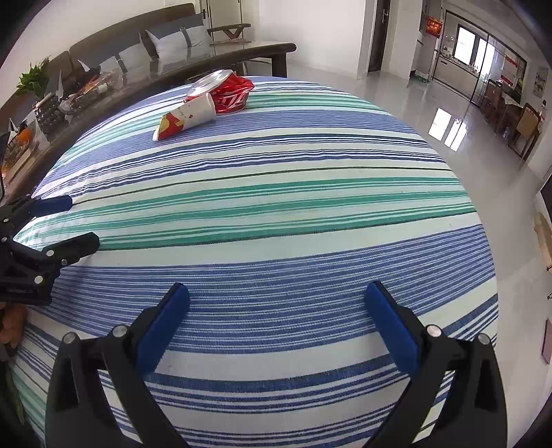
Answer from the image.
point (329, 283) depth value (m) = 0.117
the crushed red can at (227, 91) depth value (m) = 0.220
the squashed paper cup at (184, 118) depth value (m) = 0.198
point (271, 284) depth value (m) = 0.117
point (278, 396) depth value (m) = 0.081
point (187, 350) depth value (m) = 0.094
